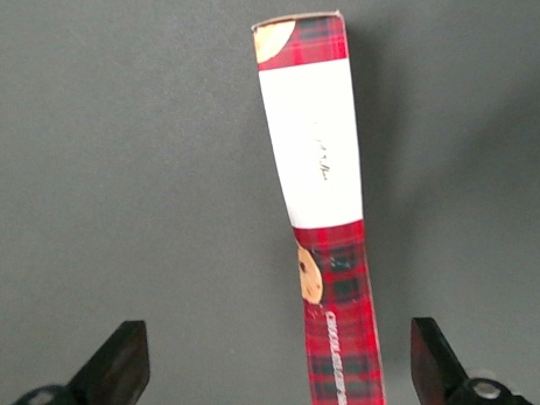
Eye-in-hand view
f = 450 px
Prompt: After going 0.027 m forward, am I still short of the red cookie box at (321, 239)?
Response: Yes

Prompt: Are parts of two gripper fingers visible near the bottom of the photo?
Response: Yes, both are visible.

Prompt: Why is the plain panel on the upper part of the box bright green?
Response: That panel is white, not green.

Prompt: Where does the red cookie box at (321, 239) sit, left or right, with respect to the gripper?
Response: Right

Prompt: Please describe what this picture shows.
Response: A long, narrow box with a red plaid pattern, cookie pictures and a white panel rests on a plain grey surface, with two dark gripper fingers visible at the lower left and lower right.

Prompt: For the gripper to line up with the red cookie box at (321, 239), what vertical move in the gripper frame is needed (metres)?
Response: 0.011 m up

